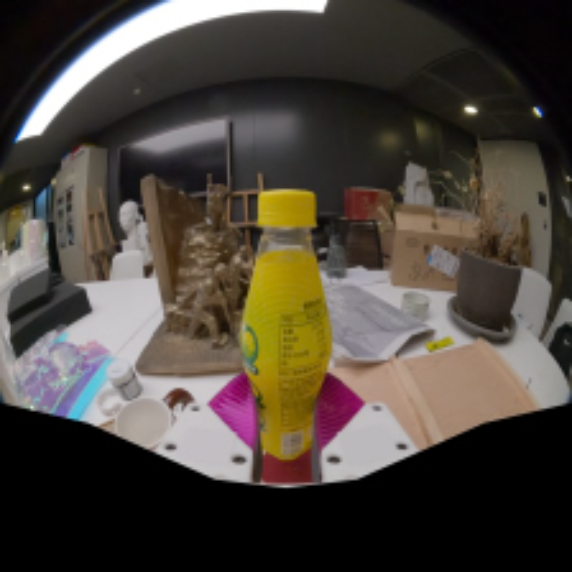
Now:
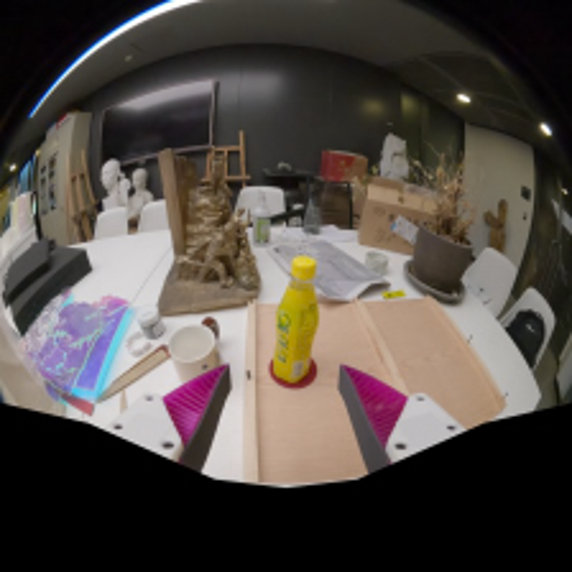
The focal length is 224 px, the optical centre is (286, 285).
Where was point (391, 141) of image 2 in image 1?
[412, 170]
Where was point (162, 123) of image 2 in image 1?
[178, 166]
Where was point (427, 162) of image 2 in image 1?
[449, 189]
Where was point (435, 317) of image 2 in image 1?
[490, 365]
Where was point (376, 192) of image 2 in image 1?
[406, 221]
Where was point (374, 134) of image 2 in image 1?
[393, 166]
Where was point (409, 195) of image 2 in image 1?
[443, 219]
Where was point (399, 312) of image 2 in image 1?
[449, 368]
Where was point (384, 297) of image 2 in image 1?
[428, 349]
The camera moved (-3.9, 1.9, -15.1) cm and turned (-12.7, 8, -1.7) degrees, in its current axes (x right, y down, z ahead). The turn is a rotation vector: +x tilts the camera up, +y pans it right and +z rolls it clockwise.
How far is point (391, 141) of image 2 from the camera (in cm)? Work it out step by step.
Same point in image 1: (412, 170)
Lens distortion: too large to triangulate
Estimated depth ~ 177.5 cm
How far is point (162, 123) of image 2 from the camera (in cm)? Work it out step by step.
Same point in image 1: (178, 166)
Lens distortion: too large to triangulate
Estimated depth ~ 159.3 cm
